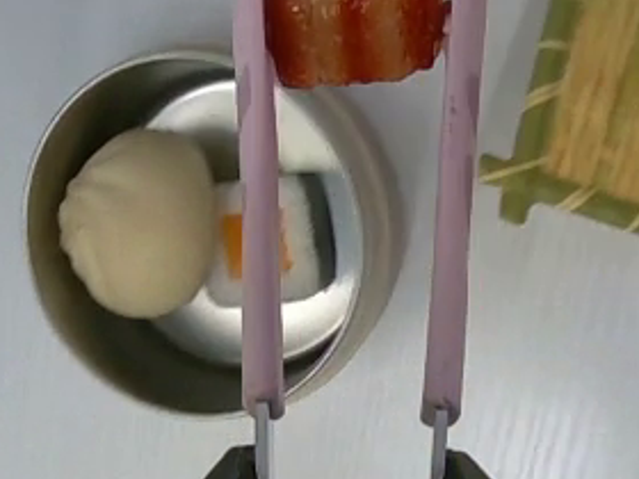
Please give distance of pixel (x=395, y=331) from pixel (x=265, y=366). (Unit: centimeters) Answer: Approx. 16.1cm
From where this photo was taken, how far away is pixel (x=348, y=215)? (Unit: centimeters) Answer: Approx. 28.9cm
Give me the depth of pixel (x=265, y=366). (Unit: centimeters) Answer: Approx. 15.4cm
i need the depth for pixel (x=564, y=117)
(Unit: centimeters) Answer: Approx. 27.1cm
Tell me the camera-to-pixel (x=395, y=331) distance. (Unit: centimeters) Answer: Approx. 31.0cm
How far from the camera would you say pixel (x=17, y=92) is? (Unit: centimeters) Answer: Approx. 33.9cm
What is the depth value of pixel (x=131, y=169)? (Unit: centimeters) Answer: Approx. 27.0cm
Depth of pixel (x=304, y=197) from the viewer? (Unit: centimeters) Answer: Approx. 28.5cm
